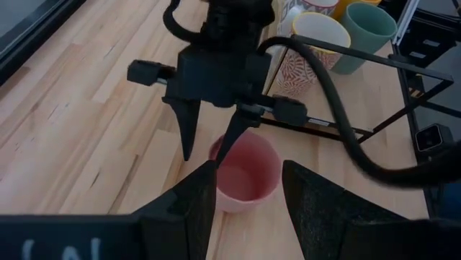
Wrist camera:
lens-to-pink mug at column 248, row 180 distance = 13 inches.
the pink mug at column 248, row 180 height off gripper centerline, wrist view = Down by 5 inches.
